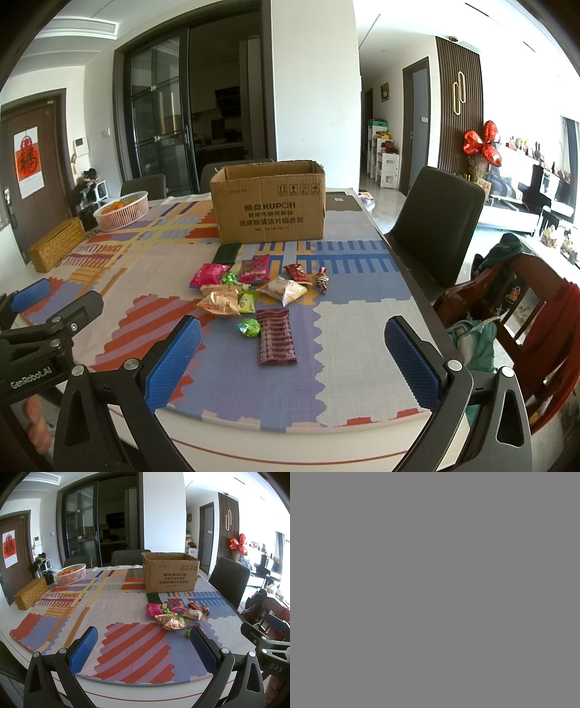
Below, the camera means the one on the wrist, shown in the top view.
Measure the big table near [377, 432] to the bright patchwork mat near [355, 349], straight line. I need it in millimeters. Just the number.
115
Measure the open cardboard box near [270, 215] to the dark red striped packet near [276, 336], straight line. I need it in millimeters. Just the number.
260
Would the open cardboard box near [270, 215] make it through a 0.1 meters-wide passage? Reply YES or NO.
NO
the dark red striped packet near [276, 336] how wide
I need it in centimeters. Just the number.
4.1
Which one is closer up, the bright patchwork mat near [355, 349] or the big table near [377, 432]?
big table
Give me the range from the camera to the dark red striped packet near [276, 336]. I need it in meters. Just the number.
0.270
